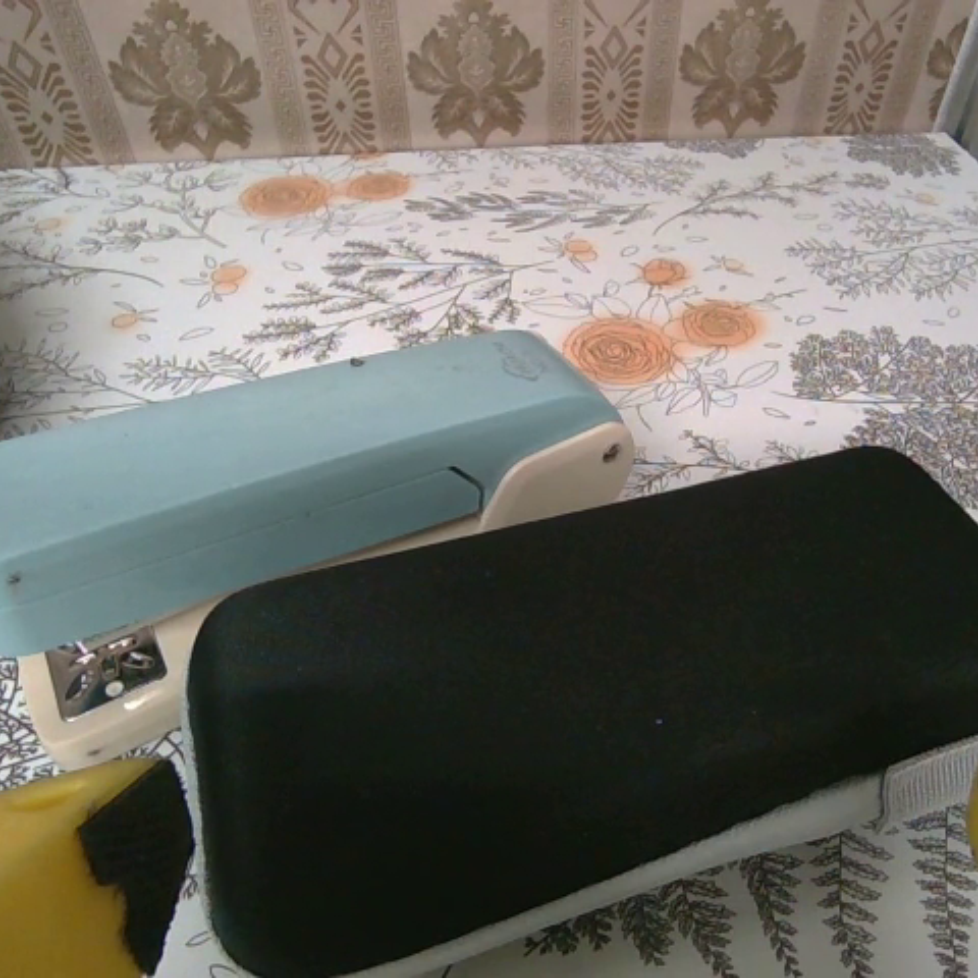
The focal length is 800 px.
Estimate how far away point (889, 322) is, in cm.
30.1
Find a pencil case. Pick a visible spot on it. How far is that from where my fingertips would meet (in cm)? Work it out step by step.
Where the fingertips would meet: pixel (578, 791), depth ≈ 9.3 cm
Pencil case: pixel (624, 675), depth ≈ 14.6 cm
Ahead = object depth - fingertip depth = 14.6 - 9.3 = 5.3 cm
Right of the fingertips ≈ 0.9 cm
Down from the fingertips ≈ -0.1 cm
Distance = sqrt(ahead^2 + right^2 + down^2) = sqrt(5.3^2 + 0.9^2 + (-0.1)^2) = 5.4 cm
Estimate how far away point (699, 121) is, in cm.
44.1
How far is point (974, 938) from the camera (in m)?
0.155
